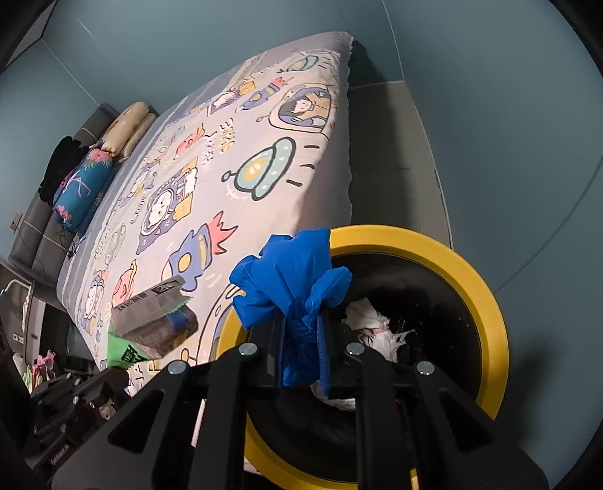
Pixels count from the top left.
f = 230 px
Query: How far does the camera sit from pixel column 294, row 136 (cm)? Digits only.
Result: 45.8
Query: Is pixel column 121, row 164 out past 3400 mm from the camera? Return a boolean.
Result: False
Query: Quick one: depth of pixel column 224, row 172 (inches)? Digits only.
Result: 19.4
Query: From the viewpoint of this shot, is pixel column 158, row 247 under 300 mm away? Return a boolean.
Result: False
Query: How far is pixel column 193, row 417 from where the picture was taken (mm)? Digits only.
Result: 56
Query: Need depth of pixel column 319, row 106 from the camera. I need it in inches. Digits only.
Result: 20.0
